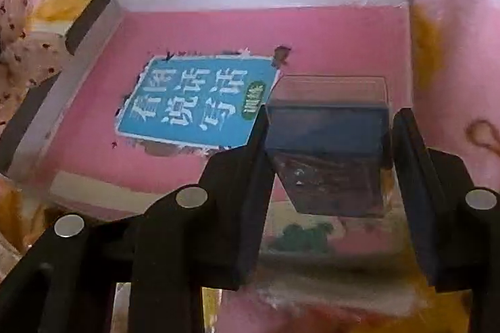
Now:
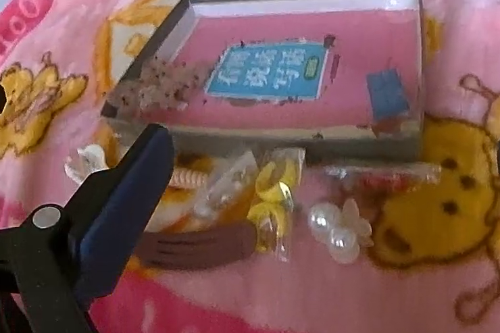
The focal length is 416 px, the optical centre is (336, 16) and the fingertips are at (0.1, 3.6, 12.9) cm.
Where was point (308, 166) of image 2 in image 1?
[232, 287]
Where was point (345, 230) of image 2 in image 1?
out of view
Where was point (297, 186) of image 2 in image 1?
[219, 316]
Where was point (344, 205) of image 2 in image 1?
out of view
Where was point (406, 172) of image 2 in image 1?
[376, 308]
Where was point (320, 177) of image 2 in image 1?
[251, 307]
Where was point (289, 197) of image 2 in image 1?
[210, 329]
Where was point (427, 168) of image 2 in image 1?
[411, 296]
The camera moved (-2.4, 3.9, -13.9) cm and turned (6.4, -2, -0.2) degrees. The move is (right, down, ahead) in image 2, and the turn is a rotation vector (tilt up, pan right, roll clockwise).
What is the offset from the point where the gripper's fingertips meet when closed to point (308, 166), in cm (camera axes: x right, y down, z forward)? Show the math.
Match in image 1: (232, 287)
Lens distortion: too large to triangulate
Estimated depth: about 29.3 cm
Right of the camera: about -2.1 cm
Down from the camera: about 11.1 cm
Offset = (right, down, depth) - fingertips = (-2.1, 11.1, 29.3) - (0.1, 3.6, 12.9) = (-2.2, 7.5, 16.4) cm
If I closed now, would that point be between the fingertips? no
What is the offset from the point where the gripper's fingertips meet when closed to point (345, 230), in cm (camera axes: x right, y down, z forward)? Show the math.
Match in image 1: out of view, so can't triangulate
Estimated depth: about 24.8 cm
Right of the camera: about 0.6 cm
Down from the camera: about 14.0 cm
Offset = (right, down, depth) - fingertips = (0.6, 14.0, 24.8) - (0.1, 3.6, 12.9) = (0.5, 10.4, 11.9) cm
If I closed now, would that point be between the fingertips? no
